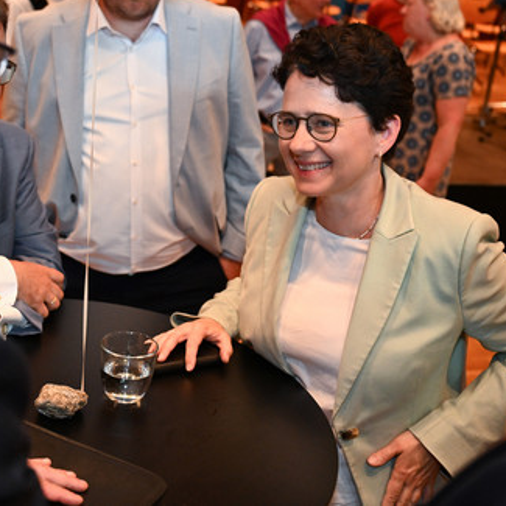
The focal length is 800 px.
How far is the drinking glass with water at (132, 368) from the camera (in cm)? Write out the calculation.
Endpoints: (127, 331), (127, 405)
True span ~ 14.5 cm
Span in pixels = 405 - 331 = 74 px
Depth = focal length * true span / span in pixels = 800 * 14.5 / 74 = 156.8 cm
